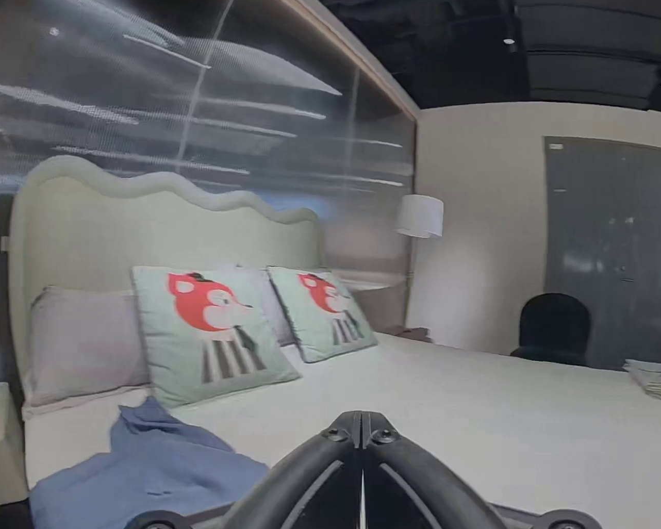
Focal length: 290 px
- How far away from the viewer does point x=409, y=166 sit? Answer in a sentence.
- The distance from the camera to point x=409, y=166 is 2.90 metres.
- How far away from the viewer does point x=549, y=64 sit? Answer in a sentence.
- The distance from the camera to point x=549, y=64 is 1.65 metres.
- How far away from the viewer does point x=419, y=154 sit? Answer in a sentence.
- The distance from the camera to point x=419, y=154 is 2.97 metres.
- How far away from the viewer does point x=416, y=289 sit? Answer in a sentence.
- The distance from the camera to point x=416, y=289 is 2.84 metres.
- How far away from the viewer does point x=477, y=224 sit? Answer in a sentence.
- The distance from the camera to point x=477, y=224 is 2.55 metres.
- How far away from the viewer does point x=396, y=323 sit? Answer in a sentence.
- The distance from the camera to point x=396, y=323 is 2.70 metres.
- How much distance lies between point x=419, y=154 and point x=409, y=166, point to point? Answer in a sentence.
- Measured point to point, point x=419, y=154 and point x=409, y=166 are 0.24 metres apart.
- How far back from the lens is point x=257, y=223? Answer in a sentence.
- Point x=257, y=223 sits 1.37 metres from the camera.
